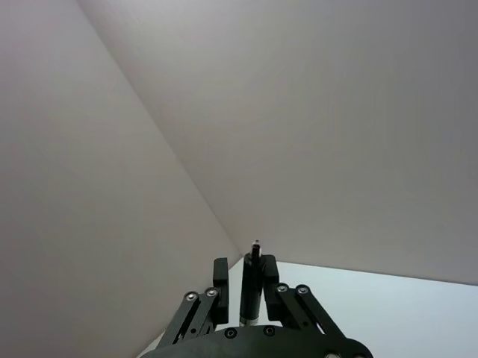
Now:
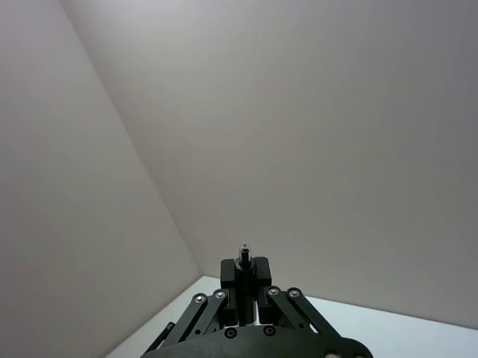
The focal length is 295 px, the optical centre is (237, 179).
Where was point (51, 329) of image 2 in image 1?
[105, 314]
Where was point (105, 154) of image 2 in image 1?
[135, 147]
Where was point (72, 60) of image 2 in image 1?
[94, 59]
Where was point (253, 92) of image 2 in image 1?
[270, 62]
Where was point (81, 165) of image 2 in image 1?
[114, 159]
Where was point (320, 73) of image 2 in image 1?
[338, 29]
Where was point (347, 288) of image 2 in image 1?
[390, 258]
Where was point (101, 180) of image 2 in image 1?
[134, 173]
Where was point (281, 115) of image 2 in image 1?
[302, 82]
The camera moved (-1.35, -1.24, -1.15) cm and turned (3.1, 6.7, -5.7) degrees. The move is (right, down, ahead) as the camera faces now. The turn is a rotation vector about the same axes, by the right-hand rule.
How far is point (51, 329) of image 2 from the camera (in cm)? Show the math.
In image 1: (105, 314)
Lens distortion: small
Without the rotation = (105, 314) rotated by (-3.1, -6.7, 5.7) degrees = (42, 327)
Disparity in x = 42 - 51 = -9 px, too small to triangulate
Depth by eye ≈ 73.7 cm
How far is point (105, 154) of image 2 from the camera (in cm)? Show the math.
In image 1: (135, 147)
Lens distortion: small
Without the rotation = (135, 147) rotated by (-3.1, -6.7, 5.7) degrees = (98, 150)
Disparity in x = 98 - 105 = -7 px, too small to triangulate
Depth by eye ≈ 87.3 cm
